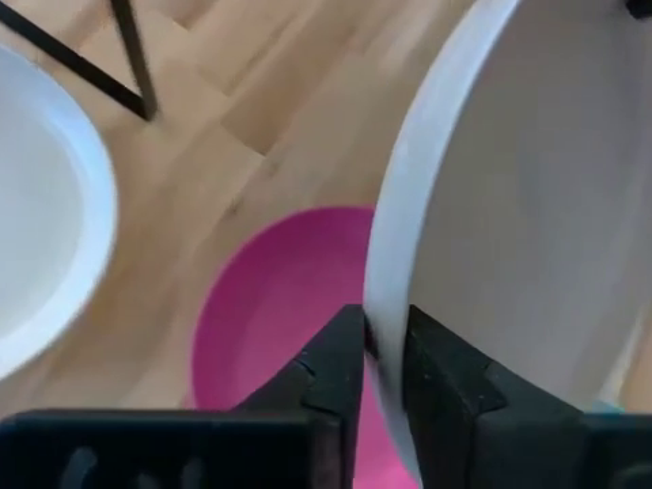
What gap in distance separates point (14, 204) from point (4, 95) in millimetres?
62

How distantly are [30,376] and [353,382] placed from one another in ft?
0.830

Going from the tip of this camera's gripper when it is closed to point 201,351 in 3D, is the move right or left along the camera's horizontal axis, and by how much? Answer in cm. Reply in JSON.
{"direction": "left", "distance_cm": 8.7}

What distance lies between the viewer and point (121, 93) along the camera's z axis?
0.948ft

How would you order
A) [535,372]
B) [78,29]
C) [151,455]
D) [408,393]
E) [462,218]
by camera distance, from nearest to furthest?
[151,455] < [408,393] < [462,218] < [535,372] < [78,29]

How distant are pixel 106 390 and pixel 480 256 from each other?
0.754ft

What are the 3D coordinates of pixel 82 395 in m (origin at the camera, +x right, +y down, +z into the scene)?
(-0.139, 0.087, 0.255)

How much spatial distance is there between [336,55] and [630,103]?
22.9 cm

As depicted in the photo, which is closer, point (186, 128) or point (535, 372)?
point (535, 372)

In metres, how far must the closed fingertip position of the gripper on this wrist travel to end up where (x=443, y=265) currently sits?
0.027

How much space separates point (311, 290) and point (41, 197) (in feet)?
0.561

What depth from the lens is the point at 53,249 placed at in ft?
0.849

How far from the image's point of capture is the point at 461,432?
0.064m

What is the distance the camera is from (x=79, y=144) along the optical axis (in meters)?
0.256

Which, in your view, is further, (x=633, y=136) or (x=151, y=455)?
(x=633, y=136)

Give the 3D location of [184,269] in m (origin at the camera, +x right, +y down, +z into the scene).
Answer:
(-0.089, 0.016, 0.282)

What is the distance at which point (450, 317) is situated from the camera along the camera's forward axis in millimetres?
127

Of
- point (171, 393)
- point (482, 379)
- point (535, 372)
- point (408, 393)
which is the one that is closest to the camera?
point (482, 379)

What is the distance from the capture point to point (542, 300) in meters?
0.163

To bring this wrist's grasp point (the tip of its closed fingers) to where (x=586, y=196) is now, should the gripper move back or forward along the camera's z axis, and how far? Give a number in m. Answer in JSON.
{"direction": "forward", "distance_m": 0.058}

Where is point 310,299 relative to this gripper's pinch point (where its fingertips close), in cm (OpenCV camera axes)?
(-2.5, 1.7, 19.0)

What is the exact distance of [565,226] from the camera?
16.3 centimetres

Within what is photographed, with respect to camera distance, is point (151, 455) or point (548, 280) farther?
point (548, 280)

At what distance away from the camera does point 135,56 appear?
216 mm

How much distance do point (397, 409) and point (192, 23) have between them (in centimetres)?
31.1

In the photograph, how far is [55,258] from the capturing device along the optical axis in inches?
10.15

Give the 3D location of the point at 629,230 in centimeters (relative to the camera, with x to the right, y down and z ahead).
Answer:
(13.5, -0.6, 18.8)
